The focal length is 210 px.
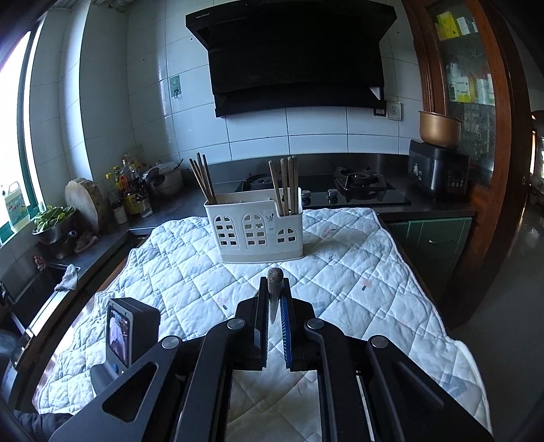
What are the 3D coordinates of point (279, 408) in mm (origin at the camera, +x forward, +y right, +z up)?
(190, 11, -218)

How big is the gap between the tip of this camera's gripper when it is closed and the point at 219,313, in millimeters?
255

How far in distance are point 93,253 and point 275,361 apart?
32.37 inches

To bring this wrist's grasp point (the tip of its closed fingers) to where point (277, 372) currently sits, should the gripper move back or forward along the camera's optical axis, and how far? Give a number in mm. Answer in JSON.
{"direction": "forward", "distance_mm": 108}

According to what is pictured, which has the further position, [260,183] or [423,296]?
[260,183]

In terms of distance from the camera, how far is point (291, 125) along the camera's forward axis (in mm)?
1022

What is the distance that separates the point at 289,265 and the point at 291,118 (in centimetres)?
88.1

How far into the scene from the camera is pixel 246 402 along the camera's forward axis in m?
0.20

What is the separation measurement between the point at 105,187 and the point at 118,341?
109.8 cm

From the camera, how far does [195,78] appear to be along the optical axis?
0.90 metres

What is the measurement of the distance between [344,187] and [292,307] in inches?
33.53

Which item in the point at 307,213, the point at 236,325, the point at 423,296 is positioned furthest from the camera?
the point at 307,213

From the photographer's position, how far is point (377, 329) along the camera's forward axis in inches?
10.62

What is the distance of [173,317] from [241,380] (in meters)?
0.18

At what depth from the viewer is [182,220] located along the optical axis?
706mm

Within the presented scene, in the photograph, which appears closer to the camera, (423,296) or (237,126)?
(423,296)

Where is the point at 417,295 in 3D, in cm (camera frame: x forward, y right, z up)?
(30.3, 26.9, -11.8)

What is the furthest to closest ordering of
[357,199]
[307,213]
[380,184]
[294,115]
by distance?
[294,115], [380,184], [357,199], [307,213]

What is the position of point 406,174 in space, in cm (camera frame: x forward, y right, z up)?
(103.0, 81.3, 34.3)

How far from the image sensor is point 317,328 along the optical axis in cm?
7.7

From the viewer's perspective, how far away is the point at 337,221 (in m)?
0.58

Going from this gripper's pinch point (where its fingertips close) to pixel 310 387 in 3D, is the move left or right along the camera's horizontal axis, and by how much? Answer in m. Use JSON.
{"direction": "right", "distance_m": 0.050}

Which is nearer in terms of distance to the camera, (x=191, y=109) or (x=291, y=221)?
(x=291, y=221)

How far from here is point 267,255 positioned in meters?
0.45

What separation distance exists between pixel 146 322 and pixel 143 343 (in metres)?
0.02

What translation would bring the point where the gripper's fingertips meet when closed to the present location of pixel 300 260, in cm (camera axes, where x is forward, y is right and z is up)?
(32.1, 6.2, -2.6)

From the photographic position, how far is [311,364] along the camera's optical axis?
0.220 ft
